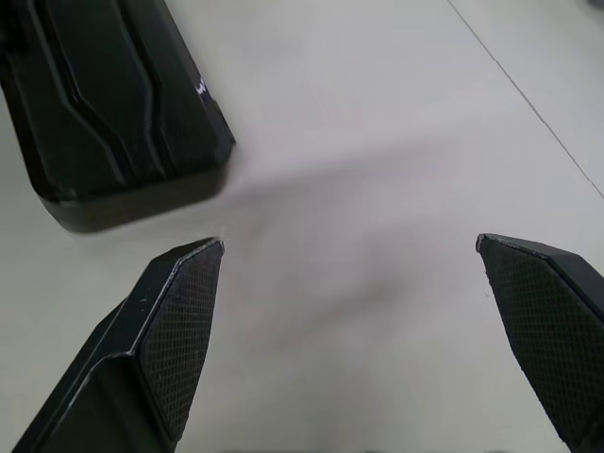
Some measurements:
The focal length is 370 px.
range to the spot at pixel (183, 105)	0.18 m.
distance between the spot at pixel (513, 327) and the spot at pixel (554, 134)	0.28 m.
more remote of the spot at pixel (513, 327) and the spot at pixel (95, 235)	The spot at pixel (95, 235).
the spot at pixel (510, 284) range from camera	0.09 m.
